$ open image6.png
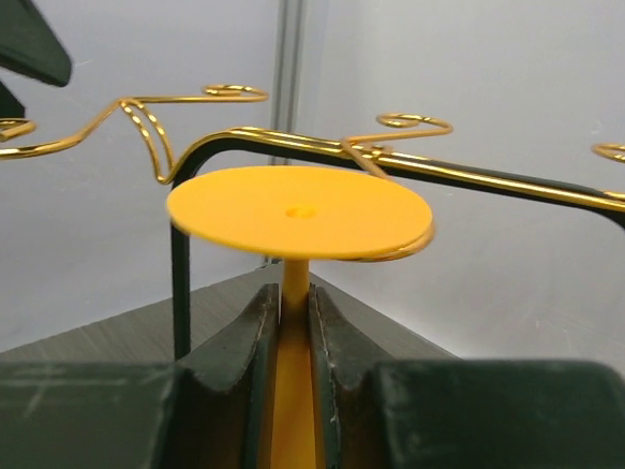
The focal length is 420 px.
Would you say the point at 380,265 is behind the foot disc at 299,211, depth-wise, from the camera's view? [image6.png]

yes

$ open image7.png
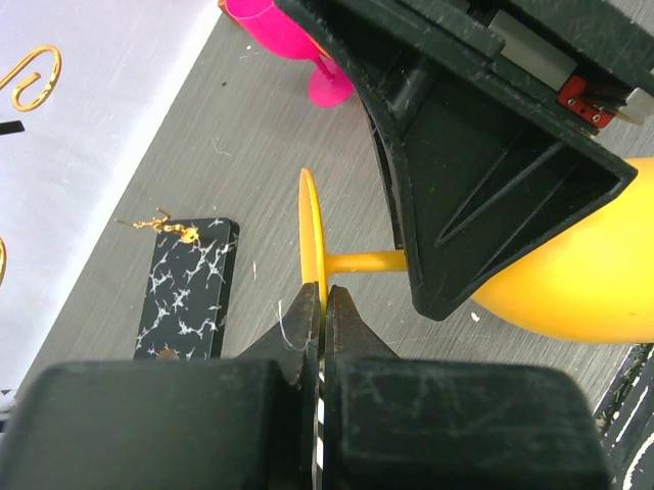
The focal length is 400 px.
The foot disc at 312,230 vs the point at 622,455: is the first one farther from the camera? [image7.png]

no

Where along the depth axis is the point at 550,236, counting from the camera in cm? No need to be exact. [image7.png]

The point at 550,236 sits about 12 cm away.

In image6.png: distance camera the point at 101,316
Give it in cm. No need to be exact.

Somewhere near 57 cm.

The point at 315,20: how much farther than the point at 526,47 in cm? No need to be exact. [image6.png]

The gap is 18 cm.

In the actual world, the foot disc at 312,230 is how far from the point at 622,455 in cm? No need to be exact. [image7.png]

It comes to 32 cm.

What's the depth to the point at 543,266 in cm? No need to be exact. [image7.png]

Estimated at 14 cm.

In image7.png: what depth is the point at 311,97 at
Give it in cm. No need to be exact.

Somewhere near 53 cm.

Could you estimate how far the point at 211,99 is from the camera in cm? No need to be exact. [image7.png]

Roughly 63 cm.

